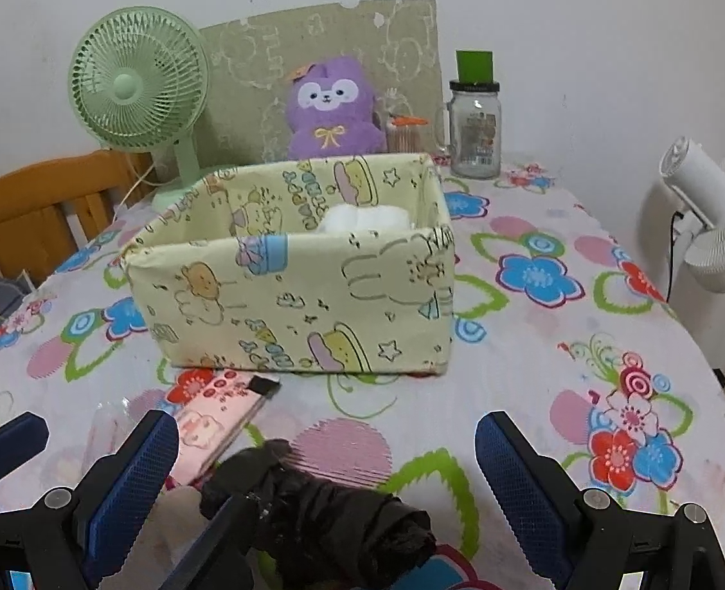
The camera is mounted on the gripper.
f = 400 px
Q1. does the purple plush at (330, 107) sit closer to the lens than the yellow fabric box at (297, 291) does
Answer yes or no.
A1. no

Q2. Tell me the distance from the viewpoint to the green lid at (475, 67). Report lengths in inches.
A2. 18 inches

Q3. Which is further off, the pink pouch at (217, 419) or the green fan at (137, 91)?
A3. the green fan

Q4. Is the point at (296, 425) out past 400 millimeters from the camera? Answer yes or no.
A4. no

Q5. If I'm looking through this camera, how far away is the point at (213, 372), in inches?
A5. 10 inches

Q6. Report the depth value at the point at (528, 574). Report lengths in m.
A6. 0.13 meters

